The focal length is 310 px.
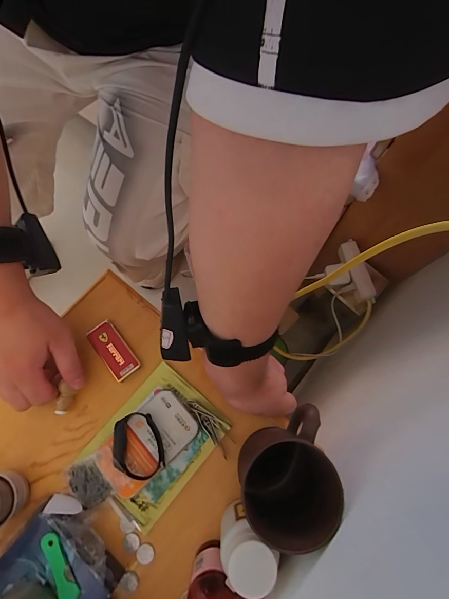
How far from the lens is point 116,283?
1.392 ft

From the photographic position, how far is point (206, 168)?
0.194 metres

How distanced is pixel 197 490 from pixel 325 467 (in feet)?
0.564

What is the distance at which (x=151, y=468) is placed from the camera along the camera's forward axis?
33.7cm

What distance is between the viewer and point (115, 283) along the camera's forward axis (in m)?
0.424

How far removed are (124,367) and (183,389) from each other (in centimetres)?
7.6

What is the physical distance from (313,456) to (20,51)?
27.06 inches

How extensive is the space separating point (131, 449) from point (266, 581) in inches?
6.94

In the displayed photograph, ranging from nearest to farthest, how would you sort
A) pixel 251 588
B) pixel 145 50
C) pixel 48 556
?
pixel 251 588 → pixel 48 556 → pixel 145 50

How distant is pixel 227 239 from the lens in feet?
0.679

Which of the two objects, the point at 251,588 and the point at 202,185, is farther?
the point at 251,588

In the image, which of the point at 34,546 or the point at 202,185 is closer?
the point at 202,185

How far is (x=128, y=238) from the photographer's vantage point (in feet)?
1.516

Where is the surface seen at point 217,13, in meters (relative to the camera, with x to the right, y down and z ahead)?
(-0.003, -0.125, 0.137)

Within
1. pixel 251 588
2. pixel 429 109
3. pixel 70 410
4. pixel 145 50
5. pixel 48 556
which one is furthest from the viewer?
pixel 145 50

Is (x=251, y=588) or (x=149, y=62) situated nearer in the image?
(x=251, y=588)

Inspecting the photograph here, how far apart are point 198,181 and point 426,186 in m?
0.375

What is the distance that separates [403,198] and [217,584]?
0.526m

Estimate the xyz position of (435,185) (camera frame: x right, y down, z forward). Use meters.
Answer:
(0.281, -0.151, 0.415)

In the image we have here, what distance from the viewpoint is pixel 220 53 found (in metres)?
0.144

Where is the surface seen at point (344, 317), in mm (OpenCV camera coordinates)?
(239, 36, 623)

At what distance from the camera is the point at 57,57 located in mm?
434

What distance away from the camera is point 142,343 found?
15.66 inches
